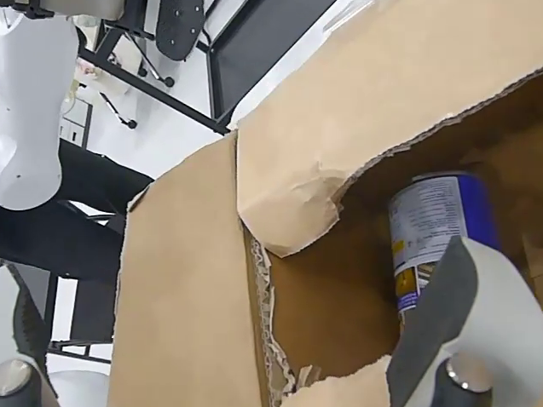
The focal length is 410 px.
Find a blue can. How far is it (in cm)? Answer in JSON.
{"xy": [442, 225], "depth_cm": 25.1}
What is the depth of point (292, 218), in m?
0.23
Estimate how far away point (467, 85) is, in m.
0.16
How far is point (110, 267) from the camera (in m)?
0.99
